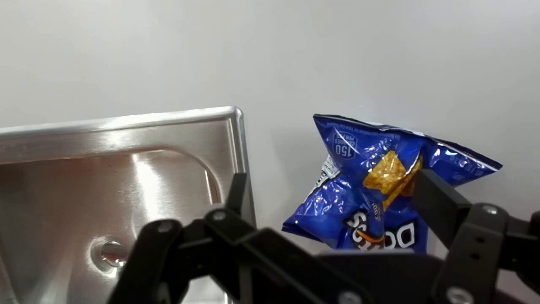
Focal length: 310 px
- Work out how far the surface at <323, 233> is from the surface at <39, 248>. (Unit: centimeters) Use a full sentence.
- A straight line from the surface at <323, 233> to the surface at <39, 248> would be 44 centimeters long.
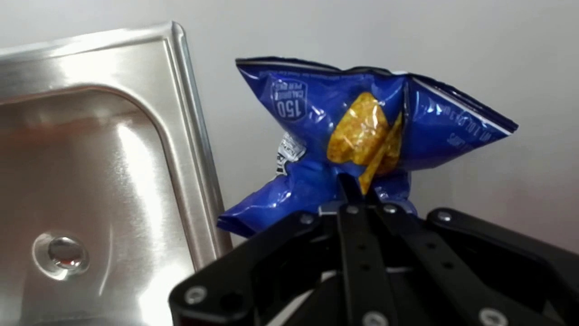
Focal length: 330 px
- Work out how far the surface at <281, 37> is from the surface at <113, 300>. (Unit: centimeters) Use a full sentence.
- A straight line from the surface at <281, 37> to the surface at <113, 300> would be 37 centimeters long.
